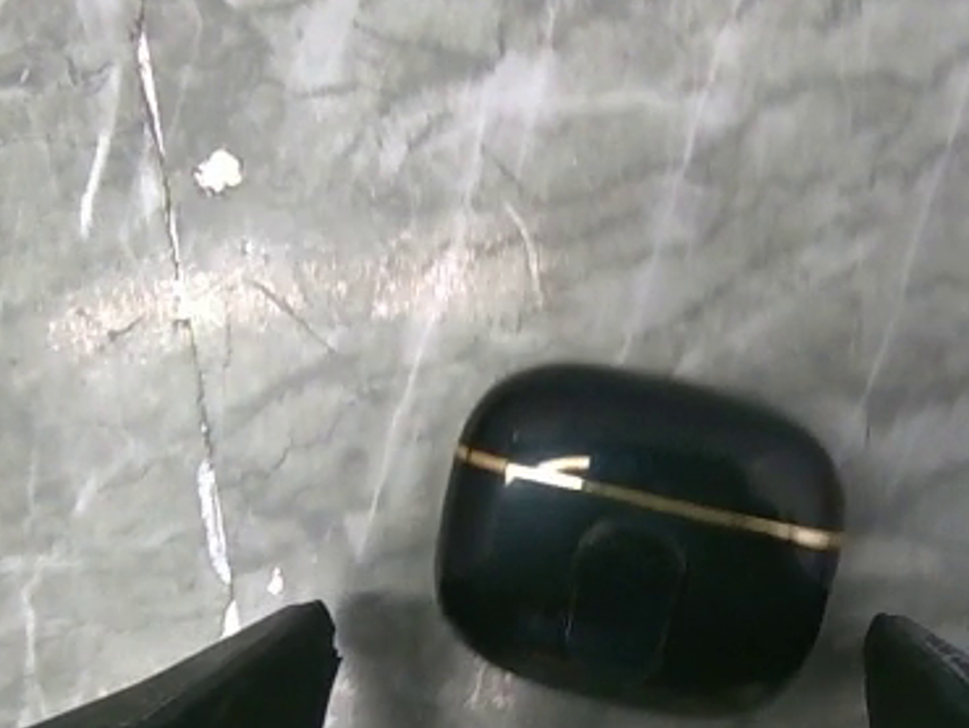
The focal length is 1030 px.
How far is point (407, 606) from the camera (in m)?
0.157
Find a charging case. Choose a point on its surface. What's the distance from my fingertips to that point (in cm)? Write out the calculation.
Where the fingertips would meet: pixel (597, 639), depth ~ 14.9 cm
Charging case: pixel (642, 538), depth ~ 13.4 cm
Ahead = object depth - fingertip depth = 13.4 - 14.9 = -1.5 cm
Right of the fingertips ~ 0.6 cm
Down from the fingertips ~ -1.5 cm
Straight-line distance = sqrt(ahead**2 + right**2 + down**2) = sqrt((-1.5)**2 + 0.6**2 + (-1.5)**2) = 2.2 cm
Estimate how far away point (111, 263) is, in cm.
15.1
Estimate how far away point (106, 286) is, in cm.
15.2
